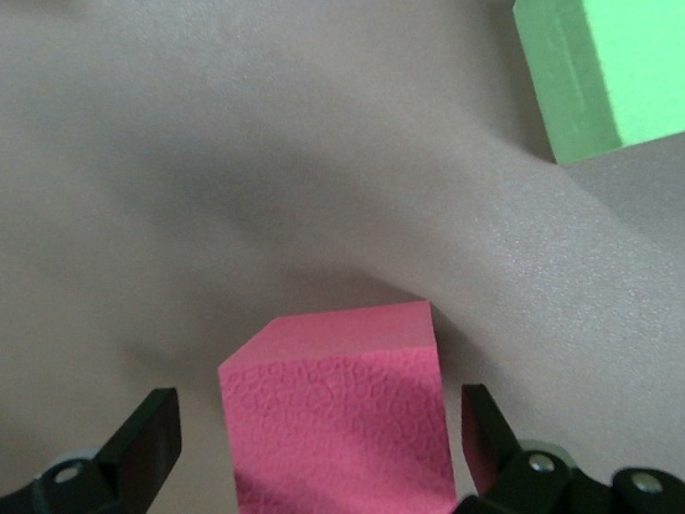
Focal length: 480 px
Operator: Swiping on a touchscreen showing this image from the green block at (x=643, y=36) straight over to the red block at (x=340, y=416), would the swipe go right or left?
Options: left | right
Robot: left
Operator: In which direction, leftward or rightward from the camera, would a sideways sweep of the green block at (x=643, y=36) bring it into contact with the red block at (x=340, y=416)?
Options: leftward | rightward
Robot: leftward
